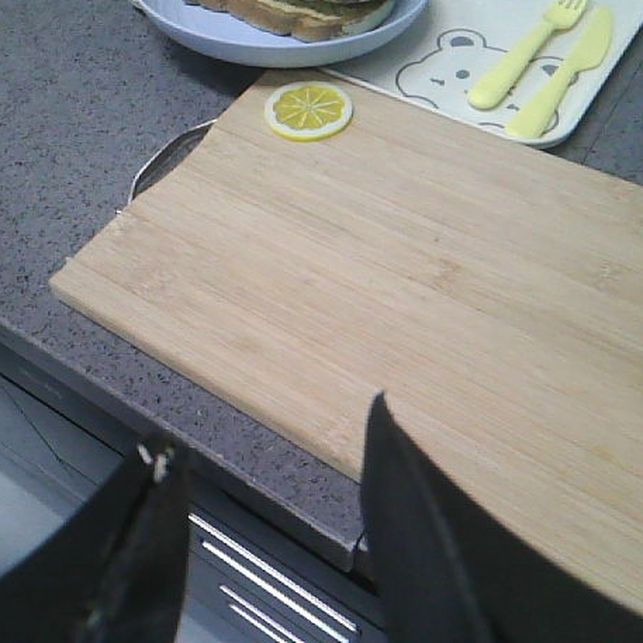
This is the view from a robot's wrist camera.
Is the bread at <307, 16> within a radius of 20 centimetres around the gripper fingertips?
No
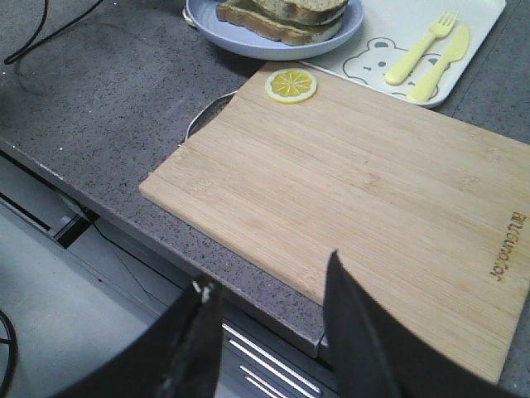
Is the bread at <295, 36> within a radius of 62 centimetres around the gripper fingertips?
Yes
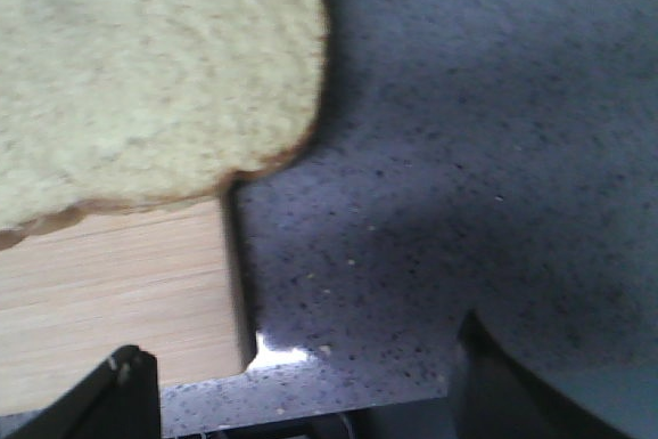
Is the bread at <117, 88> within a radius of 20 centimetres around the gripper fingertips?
Yes
